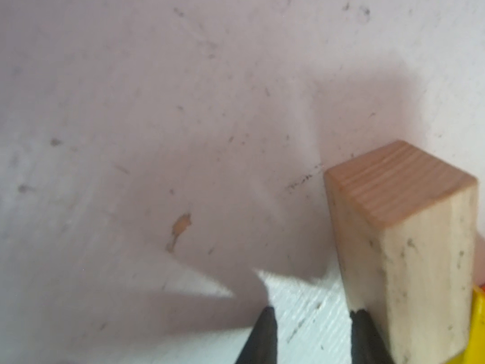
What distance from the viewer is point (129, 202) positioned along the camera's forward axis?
7.9 centimetres

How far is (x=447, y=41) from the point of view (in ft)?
0.24

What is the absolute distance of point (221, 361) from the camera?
0.349 feet

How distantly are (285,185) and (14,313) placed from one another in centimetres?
6.8

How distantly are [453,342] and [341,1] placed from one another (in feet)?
0.32

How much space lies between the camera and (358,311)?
88 millimetres

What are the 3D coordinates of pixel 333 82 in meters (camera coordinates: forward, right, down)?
(0.074, 0.024, -0.024)

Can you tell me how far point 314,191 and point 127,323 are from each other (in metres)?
0.06

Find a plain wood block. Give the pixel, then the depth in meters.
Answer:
(405, 263), 0.066 meters

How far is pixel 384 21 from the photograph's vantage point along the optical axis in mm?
69

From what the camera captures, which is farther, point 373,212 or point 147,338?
point 147,338

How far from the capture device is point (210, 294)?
3.72 inches

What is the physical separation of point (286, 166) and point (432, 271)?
45mm

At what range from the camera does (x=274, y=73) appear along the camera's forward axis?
71mm

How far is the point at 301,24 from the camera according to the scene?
0.07m

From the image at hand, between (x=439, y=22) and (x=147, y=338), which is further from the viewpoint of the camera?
(x=147, y=338)

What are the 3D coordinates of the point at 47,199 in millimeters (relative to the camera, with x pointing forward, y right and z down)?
(75, -39, 3)
